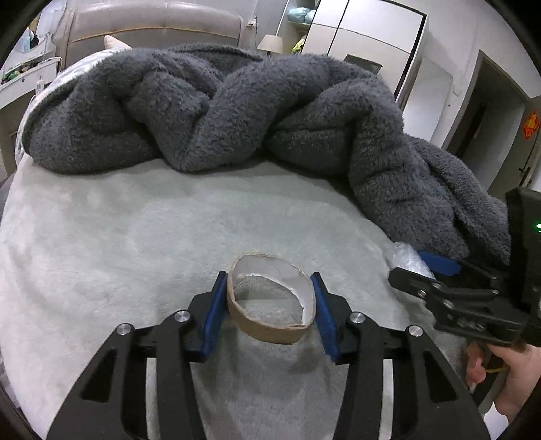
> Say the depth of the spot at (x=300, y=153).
23.5 centimeters
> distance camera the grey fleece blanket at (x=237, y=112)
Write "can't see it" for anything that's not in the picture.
18.3 centimeters
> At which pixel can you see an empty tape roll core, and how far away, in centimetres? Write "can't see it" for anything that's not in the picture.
(x=271, y=305), 11.9 centimeters
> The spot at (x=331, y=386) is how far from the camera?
9.0 centimeters
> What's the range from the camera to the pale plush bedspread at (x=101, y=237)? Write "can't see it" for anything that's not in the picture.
12.0 centimeters
